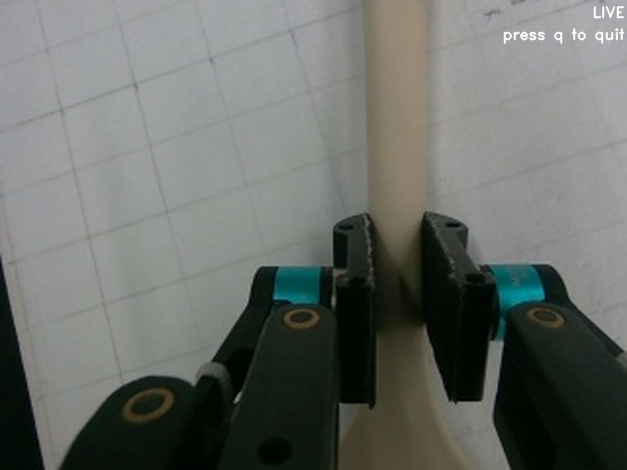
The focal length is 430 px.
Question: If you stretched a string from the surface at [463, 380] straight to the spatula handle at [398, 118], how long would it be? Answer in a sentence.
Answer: They're about 5.8 centimetres apart.

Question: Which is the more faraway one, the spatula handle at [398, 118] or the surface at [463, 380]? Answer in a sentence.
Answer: The spatula handle at [398, 118] is the farther one.

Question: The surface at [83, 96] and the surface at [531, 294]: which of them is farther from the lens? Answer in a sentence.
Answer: The surface at [83, 96] is further away.

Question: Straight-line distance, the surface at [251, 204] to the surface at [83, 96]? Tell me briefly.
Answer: Around 6.1 centimetres, point to point.

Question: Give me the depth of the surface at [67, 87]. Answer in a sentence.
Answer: Its depth is about 13.1 centimetres.

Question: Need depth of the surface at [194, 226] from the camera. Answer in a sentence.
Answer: It's roughly 11.9 centimetres from the lens.

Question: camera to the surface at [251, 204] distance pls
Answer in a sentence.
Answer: It's roughly 11.7 centimetres from the lens.

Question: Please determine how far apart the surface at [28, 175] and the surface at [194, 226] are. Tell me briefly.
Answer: About 5.4 centimetres, straight-line.

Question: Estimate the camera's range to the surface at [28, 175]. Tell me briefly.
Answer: Roughly 13.1 centimetres from the viewpoint.

